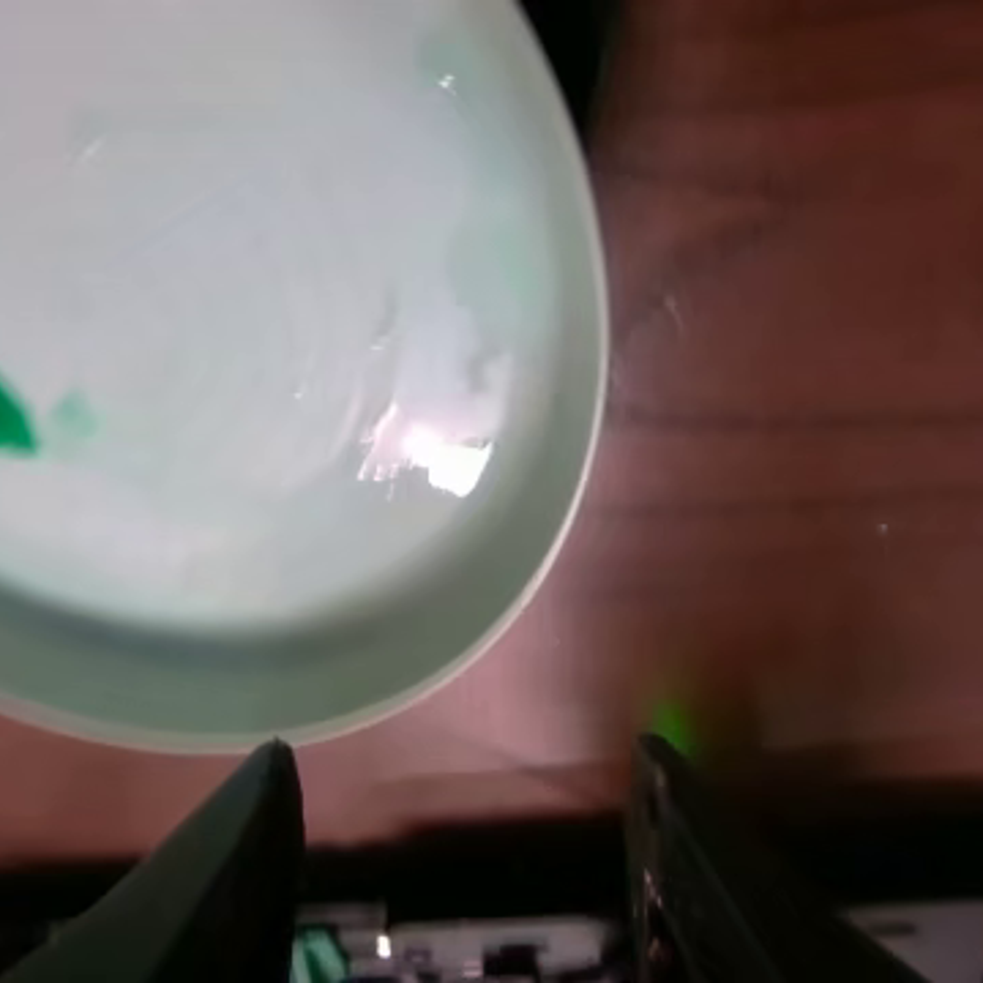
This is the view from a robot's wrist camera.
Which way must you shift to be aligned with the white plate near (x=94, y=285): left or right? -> I'm going with left.
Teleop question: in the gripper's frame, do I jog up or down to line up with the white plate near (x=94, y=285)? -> It's up in the gripper's frame.
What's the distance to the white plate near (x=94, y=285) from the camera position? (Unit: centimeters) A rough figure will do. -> Depth: 16 centimeters.
